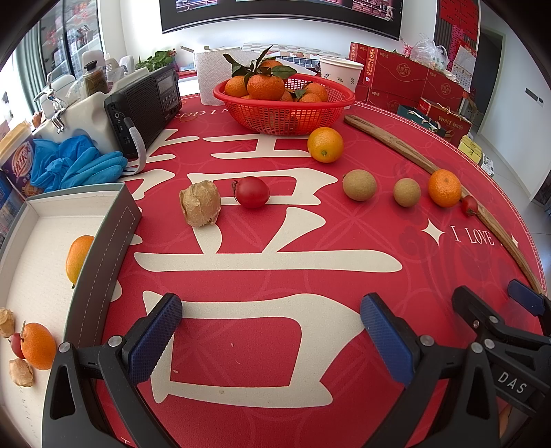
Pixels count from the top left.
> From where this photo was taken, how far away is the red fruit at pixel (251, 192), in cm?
13.9 cm
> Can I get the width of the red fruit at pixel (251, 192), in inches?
0.9 in
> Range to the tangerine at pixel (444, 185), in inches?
5.5 in
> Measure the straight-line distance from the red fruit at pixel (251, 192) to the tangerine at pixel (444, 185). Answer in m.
0.171 m
